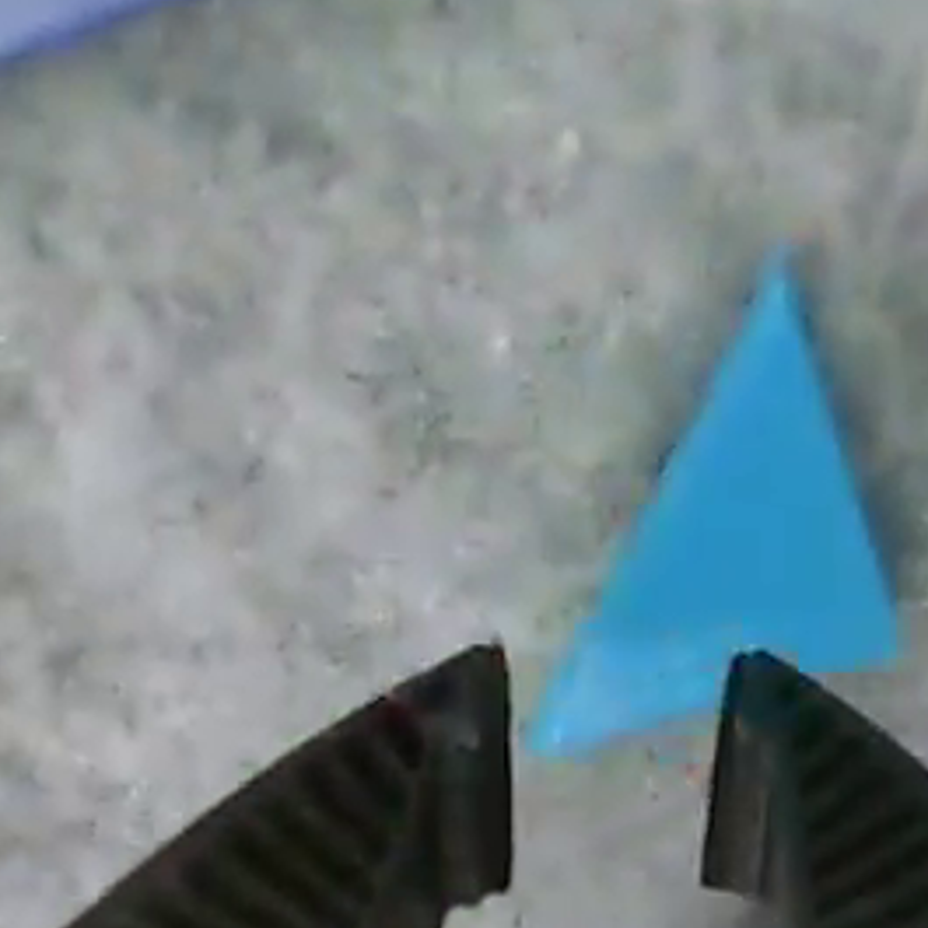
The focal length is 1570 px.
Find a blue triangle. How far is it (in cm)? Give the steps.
Pixel: (747, 555)
Edges: (651, 500), (899, 631)
Span in pixels = √((899 − 651)² + (631 − 500)²) = 280 px
True span ≈ 2.4 cm
Depth = focal length × true span / span in pixels = 1570 × 2.4 / 280 = 13.5 cm
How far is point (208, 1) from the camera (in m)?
0.122
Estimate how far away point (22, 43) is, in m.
0.115
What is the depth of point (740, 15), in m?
0.124
